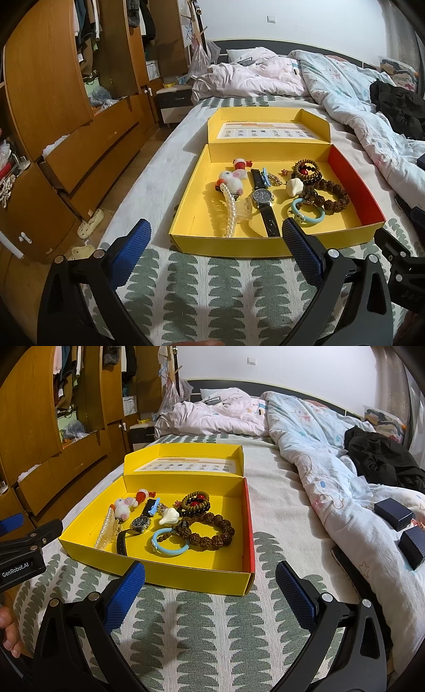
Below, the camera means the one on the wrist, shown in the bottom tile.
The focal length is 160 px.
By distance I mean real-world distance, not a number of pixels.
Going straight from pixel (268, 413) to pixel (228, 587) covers 106 cm.
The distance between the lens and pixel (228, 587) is 18 cm.
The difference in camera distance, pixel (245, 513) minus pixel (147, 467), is -16 cm.
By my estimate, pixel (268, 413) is 86 cm from the camera.
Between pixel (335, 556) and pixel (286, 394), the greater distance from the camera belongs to pixel (286, 394).
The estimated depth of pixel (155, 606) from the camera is 19 cm.
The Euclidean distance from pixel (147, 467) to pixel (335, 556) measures 53 cm.
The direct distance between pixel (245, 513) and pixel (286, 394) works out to 163 cm.
